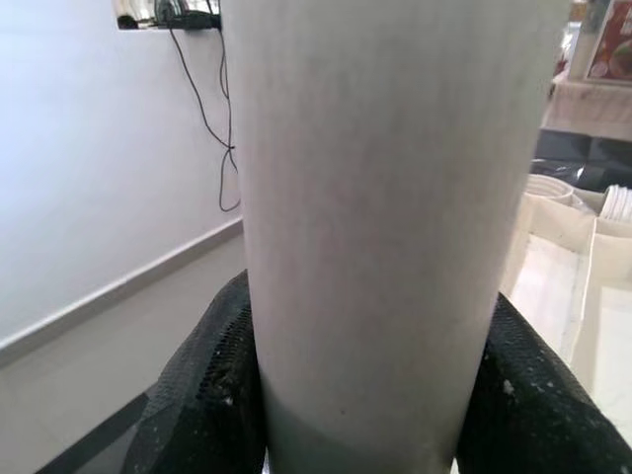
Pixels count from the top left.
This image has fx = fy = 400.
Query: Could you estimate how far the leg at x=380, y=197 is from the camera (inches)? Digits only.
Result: 1.9
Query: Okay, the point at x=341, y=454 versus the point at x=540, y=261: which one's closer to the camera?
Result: point at x=341, y=454
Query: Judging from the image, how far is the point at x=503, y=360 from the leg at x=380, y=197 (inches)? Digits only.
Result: 1.4
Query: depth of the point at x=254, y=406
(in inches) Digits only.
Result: 2.5
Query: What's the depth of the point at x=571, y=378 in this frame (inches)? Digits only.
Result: 2.4
